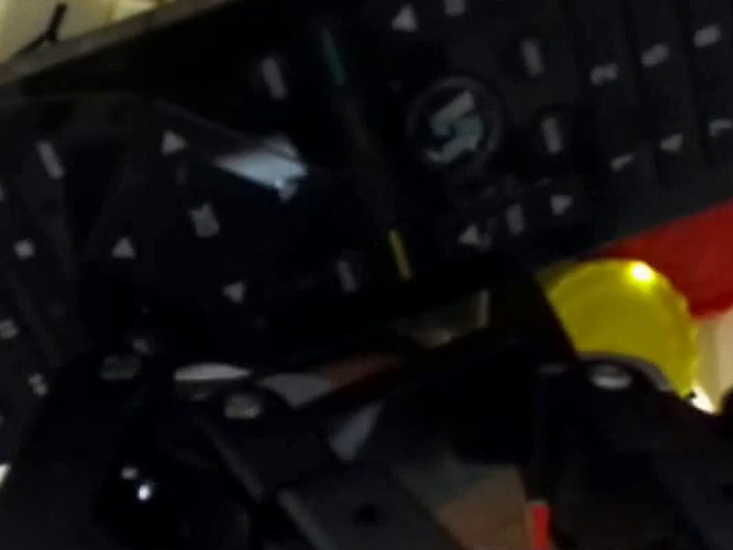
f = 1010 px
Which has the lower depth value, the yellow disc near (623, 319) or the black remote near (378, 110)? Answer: the black remote
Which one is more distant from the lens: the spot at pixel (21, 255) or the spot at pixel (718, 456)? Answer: the spot at pixel (21, 255)
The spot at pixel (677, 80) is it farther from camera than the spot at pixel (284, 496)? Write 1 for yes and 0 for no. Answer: 1
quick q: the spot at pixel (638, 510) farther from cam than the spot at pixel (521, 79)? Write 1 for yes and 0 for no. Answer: 0
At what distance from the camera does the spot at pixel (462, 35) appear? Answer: 5 in
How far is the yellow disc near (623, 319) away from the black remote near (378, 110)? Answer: 2 in
